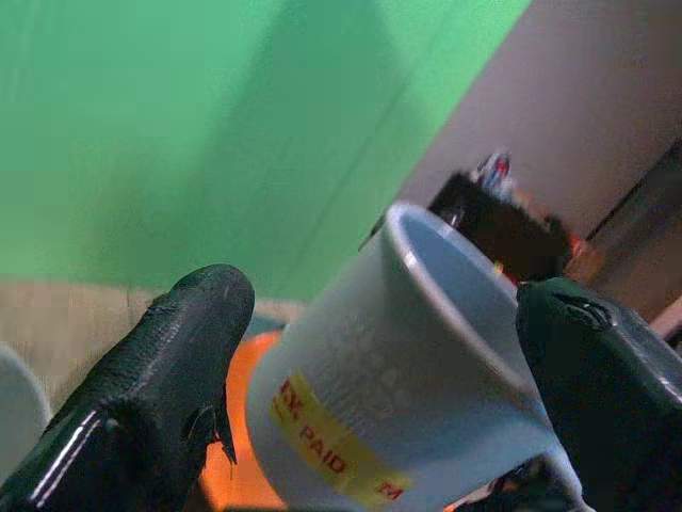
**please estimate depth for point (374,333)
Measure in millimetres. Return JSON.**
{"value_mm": 113}

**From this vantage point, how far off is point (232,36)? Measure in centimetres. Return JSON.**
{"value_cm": 29.9}

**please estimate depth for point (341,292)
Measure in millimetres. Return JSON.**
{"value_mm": 130}

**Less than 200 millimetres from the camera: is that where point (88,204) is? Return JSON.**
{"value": false}

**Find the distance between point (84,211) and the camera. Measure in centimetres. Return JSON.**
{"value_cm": 32.2}

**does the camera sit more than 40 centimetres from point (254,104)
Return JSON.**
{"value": false}

